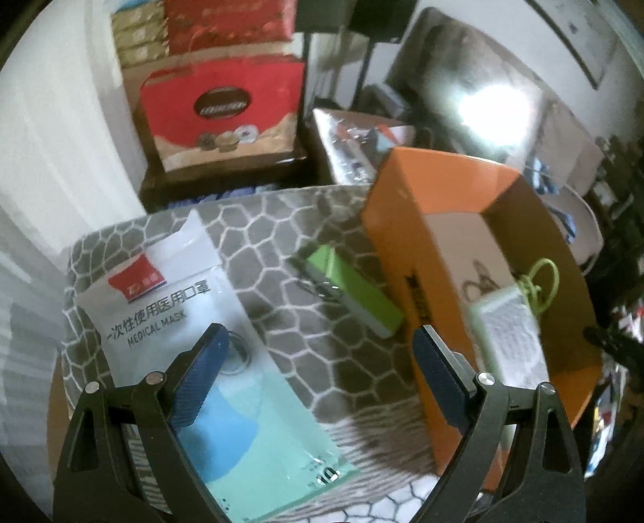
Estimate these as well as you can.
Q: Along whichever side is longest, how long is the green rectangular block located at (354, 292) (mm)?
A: Approximately 98 millimeters.
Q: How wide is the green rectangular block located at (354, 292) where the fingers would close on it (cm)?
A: Best guess: 2.8 centimeters.
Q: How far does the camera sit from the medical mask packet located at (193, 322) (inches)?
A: 6.7 inches or so.
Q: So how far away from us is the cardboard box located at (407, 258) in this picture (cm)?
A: The camera is 19.2 centimeters from the cardboard box located at (407, 258).
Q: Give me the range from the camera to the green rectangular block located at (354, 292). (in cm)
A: 20.4 centimeters, roughly.
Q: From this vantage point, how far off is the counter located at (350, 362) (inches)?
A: 7.8 inches or so.
